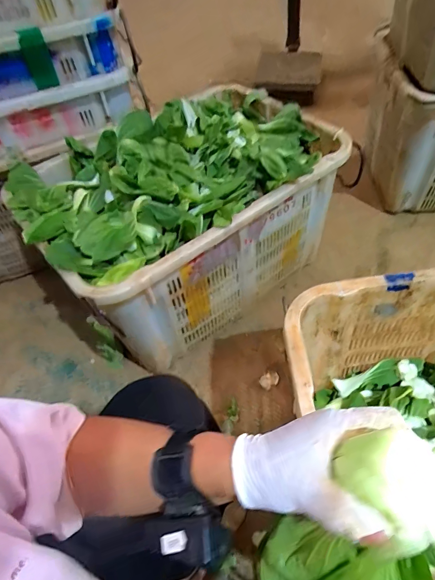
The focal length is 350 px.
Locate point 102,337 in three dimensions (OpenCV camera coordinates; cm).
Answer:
(-30.9, 13.8, 97.1)

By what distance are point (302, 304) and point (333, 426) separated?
1.068ft

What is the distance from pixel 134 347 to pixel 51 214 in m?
0.307

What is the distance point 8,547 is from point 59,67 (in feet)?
3.076

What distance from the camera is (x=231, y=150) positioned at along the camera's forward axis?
2.549ft

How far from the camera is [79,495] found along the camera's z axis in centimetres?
29.0

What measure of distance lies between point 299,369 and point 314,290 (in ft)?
0.471

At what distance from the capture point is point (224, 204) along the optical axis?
687 millimetres

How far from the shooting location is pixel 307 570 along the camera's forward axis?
218mm

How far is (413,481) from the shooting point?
177mm

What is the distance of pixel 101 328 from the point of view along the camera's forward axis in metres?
0.995

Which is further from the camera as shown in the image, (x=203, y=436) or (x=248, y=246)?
(x=248, y=246)

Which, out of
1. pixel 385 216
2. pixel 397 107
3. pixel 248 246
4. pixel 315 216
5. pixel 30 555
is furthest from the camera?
pixel 385 216

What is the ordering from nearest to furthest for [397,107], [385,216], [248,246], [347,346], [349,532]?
[349,532] → [347,346] → [248,246] → [397,107] → [385,216]

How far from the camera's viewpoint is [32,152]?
904 mm

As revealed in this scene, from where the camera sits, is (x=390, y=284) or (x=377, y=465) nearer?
(x=377, y=465)

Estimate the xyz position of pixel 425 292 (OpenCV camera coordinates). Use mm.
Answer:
(342, 8, 564)

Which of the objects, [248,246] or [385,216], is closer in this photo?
[248,246]

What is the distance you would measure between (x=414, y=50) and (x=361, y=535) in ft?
3.725

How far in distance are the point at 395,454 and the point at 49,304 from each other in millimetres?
1073

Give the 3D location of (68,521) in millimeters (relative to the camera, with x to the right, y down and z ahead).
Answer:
(-129, 202, 290)

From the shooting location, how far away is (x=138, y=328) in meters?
0.733

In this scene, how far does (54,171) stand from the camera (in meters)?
0.881
